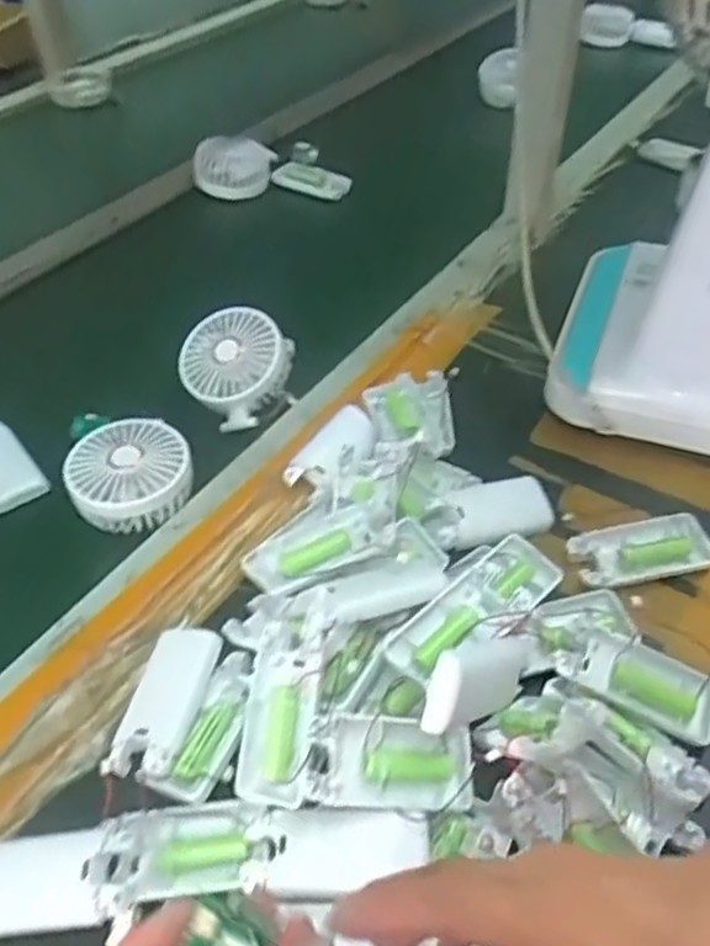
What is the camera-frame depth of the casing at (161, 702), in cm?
45.8
